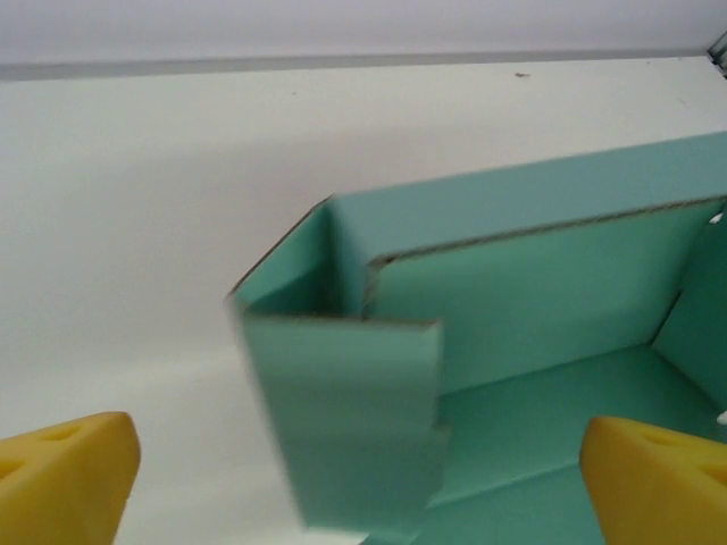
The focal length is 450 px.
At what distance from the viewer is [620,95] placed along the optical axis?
1.760 ft

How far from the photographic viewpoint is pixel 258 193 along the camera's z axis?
381mm

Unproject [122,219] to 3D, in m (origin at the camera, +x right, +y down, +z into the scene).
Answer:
(-0.188, -0.042, 0.349)

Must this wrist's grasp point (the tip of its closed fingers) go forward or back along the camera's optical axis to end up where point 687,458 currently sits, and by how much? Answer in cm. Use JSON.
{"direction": "back", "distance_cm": 2.1}

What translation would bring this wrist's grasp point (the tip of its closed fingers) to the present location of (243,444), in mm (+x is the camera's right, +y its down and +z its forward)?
(-79, 79, 199)

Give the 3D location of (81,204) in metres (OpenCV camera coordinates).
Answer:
(-0.220, -0.053, 0.348)

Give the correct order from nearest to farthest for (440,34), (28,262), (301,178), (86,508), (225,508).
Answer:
(86,508)
(225,508)
(28,262)
(301,178)
(440,34)

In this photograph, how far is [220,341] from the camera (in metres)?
0.320

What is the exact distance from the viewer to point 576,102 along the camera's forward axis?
1.691 ft

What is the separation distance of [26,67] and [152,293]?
26.5 cm

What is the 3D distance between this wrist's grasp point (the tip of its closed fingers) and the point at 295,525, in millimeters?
225

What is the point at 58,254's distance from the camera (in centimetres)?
32.7

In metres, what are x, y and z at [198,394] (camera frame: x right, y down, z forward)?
(-0.110, 0.083, 0.301)

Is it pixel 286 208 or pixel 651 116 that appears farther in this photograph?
pixel 651 116

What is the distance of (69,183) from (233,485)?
0.879 ft

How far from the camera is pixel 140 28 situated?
1.399ft

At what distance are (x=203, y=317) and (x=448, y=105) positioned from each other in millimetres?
332

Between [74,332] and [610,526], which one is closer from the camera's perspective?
[610,526]

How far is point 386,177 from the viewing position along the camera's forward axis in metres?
0.413

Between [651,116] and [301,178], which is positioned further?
[651,116]

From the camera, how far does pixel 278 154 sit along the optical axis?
40.4cm

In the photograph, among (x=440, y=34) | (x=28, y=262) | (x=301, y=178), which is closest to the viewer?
(x=28, y=262)

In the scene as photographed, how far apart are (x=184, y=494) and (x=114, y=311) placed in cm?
13.5

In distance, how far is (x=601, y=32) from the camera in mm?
584

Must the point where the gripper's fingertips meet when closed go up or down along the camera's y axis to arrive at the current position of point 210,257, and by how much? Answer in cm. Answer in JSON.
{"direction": "up", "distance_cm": 4.7}

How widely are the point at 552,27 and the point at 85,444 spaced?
658 millimetres

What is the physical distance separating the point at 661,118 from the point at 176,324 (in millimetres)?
583
